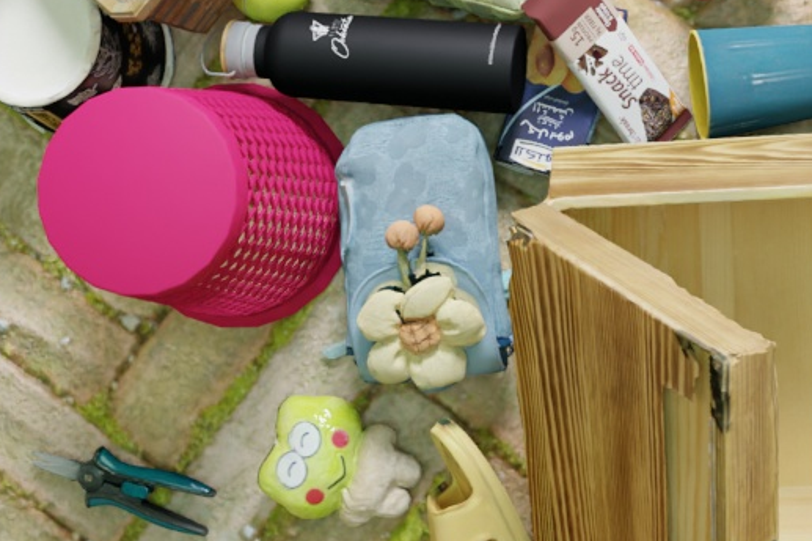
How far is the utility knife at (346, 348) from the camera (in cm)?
105.5
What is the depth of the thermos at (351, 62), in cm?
101.0
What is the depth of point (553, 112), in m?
1.011
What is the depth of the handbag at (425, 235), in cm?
99.7
